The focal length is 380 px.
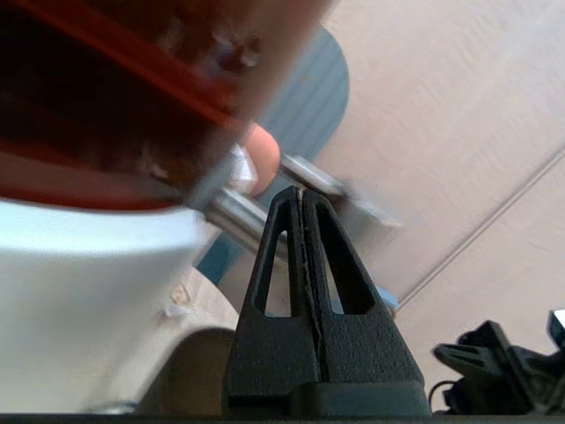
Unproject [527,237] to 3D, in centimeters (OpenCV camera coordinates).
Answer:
(54.9, 5.6, 88.7)

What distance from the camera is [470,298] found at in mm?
954

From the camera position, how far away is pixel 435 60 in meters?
0.802

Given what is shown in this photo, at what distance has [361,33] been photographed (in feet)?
2.674

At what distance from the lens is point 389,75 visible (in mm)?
825

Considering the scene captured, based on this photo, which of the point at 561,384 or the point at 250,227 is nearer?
the point at 250,227

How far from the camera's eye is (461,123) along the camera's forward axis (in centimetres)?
83.2

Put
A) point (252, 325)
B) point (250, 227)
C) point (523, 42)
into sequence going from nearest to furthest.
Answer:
1. point (252, 325)
2. point (250, 227)
3. point (523, 42)

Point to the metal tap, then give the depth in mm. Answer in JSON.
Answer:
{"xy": [239, 215], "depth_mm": 145}

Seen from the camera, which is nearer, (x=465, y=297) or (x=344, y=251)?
(x=344, y=251)

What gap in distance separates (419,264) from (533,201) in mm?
277

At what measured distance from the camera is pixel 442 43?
0.791 metres

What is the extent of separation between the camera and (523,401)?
357mm

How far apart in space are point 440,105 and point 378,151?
156mm

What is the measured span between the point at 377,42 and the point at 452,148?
27.8cm

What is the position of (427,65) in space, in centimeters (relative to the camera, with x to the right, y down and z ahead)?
(29.7, -30.2, 80.7)

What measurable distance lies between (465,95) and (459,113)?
37 mm

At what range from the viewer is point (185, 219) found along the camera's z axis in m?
0.140
